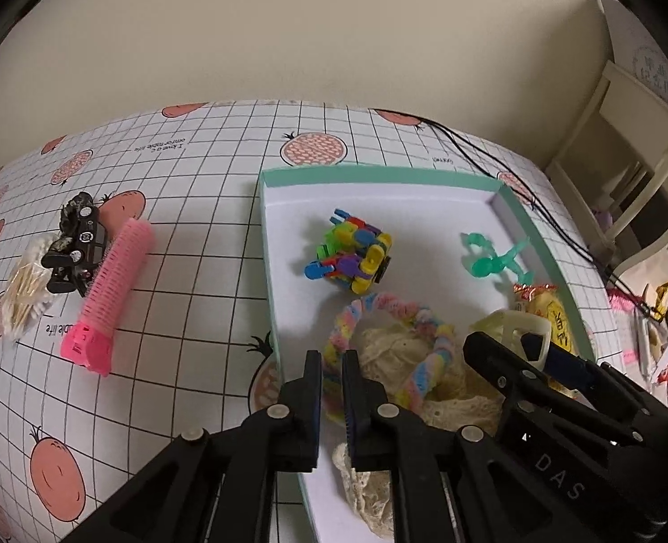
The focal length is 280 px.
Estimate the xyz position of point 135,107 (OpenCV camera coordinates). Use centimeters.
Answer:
(-30.9, -26.7, 29.1)

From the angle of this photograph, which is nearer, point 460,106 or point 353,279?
point 353,279

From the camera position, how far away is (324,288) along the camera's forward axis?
0.166 m

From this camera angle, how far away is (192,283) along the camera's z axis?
0.159 metres

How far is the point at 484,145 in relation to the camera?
0.331 meters

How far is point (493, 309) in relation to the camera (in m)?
0.178

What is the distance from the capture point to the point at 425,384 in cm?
10.2

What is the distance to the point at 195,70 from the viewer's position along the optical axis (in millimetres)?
280

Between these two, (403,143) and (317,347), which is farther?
(403,143)

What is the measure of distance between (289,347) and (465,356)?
95 mm

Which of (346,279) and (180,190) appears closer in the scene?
(346,279)

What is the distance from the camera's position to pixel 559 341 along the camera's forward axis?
5.57 inches

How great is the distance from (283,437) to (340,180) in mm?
177

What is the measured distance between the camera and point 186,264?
0.165 meters

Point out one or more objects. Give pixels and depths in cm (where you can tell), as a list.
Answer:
- pastel twisted chenille ring (423, 325)
- teal-rimmed white tray (537, 233): 19.7 cm

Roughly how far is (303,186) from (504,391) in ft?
0.586

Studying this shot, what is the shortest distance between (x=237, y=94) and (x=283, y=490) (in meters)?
0.444

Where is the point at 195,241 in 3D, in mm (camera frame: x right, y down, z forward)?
(-98, -23, 176)
